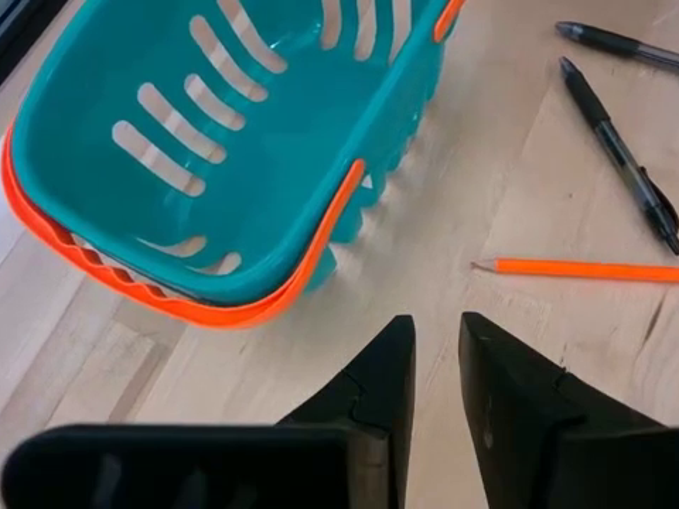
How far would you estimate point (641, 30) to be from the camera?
281 millimetres

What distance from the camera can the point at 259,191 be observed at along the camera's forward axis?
29.8 cm

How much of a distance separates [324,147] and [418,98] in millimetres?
88

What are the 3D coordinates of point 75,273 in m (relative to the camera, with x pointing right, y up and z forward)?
(-0.167, -0.012, 0.308)

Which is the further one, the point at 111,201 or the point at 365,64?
the point at 365,64

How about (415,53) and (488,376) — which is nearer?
(488,376)

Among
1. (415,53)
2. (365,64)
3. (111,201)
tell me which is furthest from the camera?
(365,64)

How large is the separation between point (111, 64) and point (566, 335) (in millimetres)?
276

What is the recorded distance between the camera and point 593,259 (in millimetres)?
242

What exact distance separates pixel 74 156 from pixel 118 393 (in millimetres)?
134

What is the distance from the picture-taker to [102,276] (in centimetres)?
20.3

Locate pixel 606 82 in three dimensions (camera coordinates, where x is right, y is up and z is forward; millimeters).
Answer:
(169, 109, 275)

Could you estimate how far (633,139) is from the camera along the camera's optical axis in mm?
259

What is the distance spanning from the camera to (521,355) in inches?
3.07

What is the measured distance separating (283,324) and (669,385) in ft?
0.68

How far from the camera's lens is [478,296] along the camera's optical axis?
0.25 metres

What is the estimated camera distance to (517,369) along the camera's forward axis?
0.07 m
